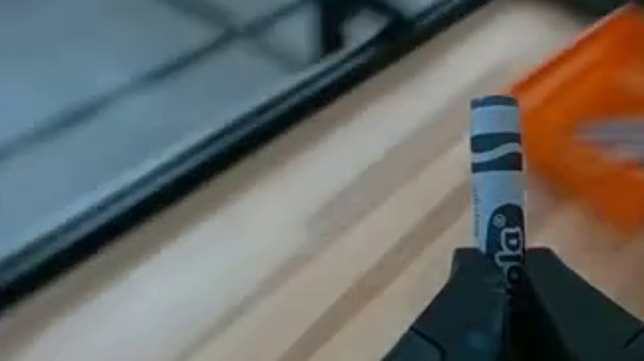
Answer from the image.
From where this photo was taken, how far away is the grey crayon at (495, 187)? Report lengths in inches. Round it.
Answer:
Looks like 4 inches.
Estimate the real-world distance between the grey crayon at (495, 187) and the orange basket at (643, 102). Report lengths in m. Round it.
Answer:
Roughly 0.41 meters.
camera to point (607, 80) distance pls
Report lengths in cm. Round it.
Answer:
It's about 46 centimeters away.
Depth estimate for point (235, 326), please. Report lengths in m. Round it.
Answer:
0.35 meters, roughly.
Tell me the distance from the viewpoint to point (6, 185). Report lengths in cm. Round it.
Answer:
Roughly 178 centimeters.
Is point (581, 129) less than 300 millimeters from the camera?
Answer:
Nope.
